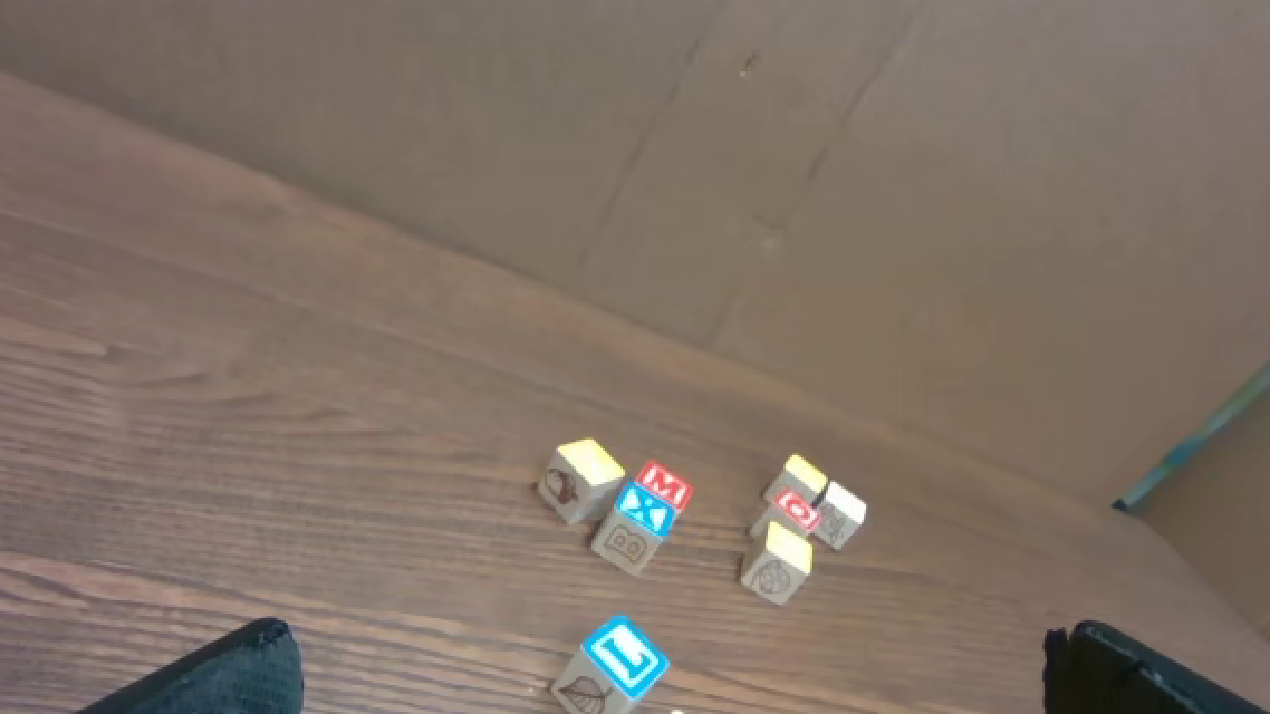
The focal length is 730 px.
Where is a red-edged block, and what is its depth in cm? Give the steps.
Location: (659, 480)
Edge pixels: (642, 468), (688, 500)
Span in pixels = sqrt((688 - 642)^2 + (500 - 468)^2) = 56 px
True span: about 3.1 cm
Distance = focal length * true span / span in pixels = 730 * 3.1 / 56 = 40.4 cm
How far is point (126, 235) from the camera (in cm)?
38.8
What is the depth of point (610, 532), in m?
0.37
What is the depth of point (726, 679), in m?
0.35
